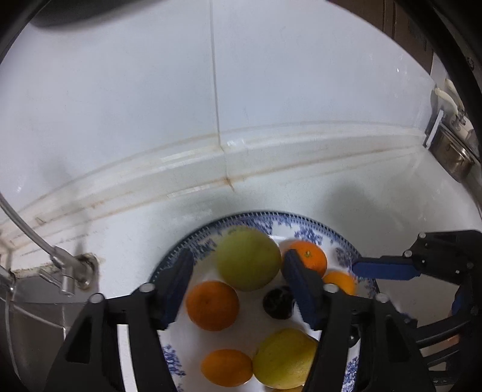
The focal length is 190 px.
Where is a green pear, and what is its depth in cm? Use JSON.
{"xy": [248, 259], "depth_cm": 11.2}
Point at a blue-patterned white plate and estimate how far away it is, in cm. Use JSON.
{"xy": [307, 229], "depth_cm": 17.9}
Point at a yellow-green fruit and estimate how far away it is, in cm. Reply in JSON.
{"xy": [285, 357], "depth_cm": 8.0}
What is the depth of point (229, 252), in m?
0.12
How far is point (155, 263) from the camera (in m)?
0.17
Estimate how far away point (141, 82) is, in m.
0.13
